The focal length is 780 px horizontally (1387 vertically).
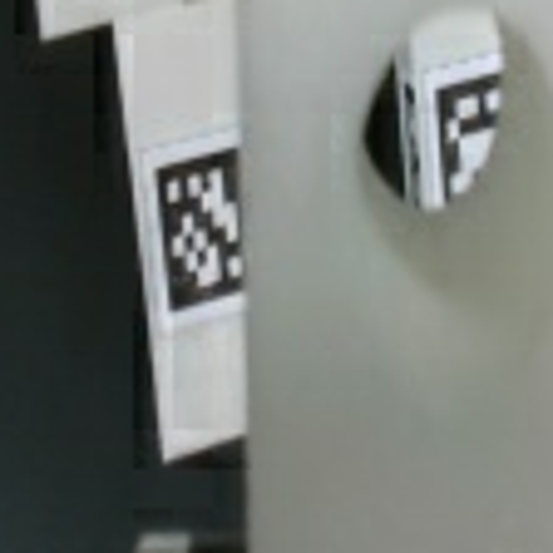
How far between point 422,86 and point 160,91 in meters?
0.061

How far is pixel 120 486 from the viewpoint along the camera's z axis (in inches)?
9.09

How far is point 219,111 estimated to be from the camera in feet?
0.611

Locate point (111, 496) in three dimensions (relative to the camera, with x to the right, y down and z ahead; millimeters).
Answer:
(-46, 35, 231)

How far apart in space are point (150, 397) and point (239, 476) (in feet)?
0.091

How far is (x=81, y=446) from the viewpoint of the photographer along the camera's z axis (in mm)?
230

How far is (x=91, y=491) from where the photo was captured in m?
0.231

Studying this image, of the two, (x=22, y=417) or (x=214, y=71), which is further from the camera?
(x=22, y=417)

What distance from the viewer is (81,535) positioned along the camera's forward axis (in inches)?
9.18

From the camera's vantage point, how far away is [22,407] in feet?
0.753

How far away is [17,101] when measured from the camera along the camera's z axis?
8.64 inches

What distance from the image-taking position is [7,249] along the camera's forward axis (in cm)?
22.4

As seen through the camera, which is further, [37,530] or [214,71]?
[37,530]

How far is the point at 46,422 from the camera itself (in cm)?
23.0

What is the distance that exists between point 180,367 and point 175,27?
0.046m

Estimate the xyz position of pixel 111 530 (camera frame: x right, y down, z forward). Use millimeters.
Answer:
(-46, 40, 232)

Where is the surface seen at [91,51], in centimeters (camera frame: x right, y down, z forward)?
(-4.9, -3.4, 21.6)

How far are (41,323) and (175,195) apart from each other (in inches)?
2.28
